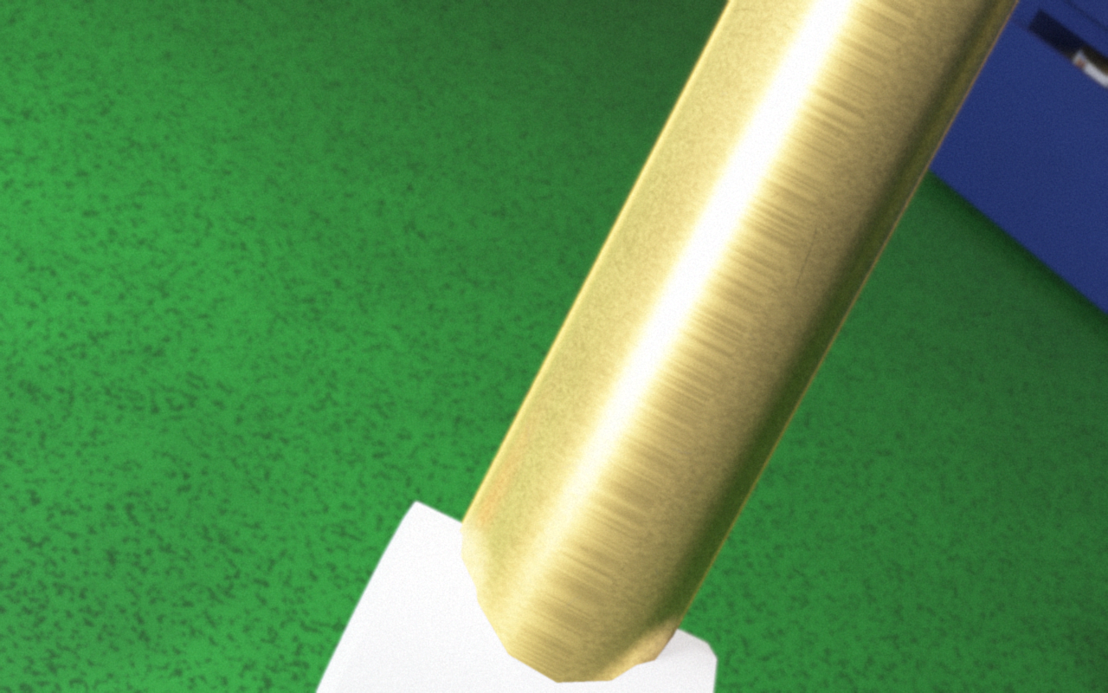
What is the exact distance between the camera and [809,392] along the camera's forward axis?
1005 mm

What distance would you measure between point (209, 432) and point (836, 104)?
1.520 ft

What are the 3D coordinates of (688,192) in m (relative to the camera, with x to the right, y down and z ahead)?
(0.023, -0.026, 0.329)

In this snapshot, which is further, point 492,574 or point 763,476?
point 763,476

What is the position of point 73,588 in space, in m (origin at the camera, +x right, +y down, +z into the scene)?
(-0.160, 0.080, 0.636)

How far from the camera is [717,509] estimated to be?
34.1 cm

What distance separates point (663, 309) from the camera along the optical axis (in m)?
0.33

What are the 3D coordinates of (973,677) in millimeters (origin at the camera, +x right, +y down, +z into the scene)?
(185, 146, 845)

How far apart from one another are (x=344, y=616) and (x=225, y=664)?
6.0 cm

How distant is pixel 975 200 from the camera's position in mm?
1313

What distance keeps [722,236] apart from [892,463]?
0.68 metres

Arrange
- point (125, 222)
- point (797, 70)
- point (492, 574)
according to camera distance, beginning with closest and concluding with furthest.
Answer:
point (797, 70) → point (492, 574) → point (125, 222)

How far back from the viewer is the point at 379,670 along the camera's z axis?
33.6 centimetres

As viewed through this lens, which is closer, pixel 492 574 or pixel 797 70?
pixel 797 70

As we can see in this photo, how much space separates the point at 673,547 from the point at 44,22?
0.71 m

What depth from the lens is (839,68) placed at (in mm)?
319

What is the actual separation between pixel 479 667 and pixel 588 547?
2.9 cm

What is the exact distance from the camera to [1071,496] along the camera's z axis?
104.4cm

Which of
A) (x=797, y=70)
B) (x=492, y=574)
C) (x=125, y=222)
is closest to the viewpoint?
(x=797, y=70)

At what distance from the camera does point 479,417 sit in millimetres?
838

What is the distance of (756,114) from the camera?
0.32 metres

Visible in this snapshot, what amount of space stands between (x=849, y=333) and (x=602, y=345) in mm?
771

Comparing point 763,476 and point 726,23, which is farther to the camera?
point 763,476
